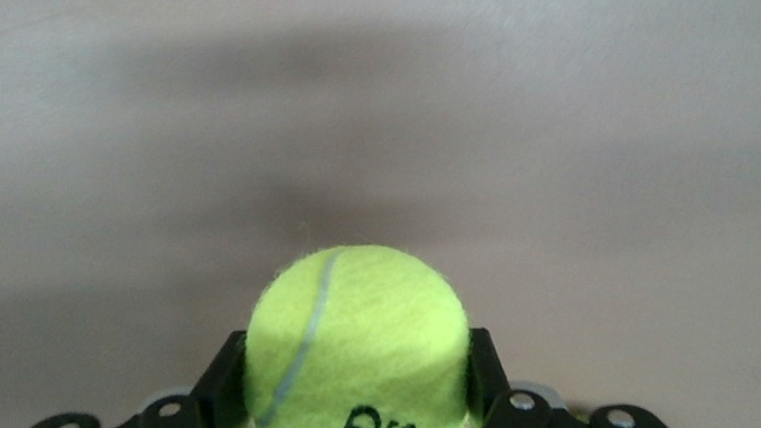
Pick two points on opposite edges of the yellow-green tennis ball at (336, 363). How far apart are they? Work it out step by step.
Physical size ≈ 5.8 cm
Edge pixels: (246, 363), (465, 363)
Apparent size = 465 - 246 = 219 px
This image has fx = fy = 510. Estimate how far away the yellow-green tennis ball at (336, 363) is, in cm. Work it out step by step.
Distance from the camera = focal length × physical size / apparent size = 510 × 5.8 / 219 = 13.5 cm
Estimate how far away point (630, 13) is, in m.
0.272
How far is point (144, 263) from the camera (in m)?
0.316
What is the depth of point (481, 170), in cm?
29.6
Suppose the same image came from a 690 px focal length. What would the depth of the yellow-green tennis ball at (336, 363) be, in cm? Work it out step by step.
Distance from the camera = focal length × physical size / apparent size = 690 × 5.8 / 219 = 18.3 cm
